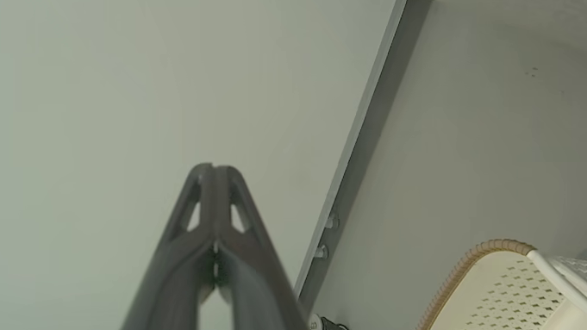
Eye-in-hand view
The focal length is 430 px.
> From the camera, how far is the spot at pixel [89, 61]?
64.8 cm
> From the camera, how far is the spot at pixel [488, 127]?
66.5 cm
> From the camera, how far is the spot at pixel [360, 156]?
95.6 cm
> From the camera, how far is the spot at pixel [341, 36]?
76.1 cm
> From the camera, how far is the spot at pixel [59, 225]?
77.6 cm
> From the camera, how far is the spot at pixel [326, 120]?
83.4 cm
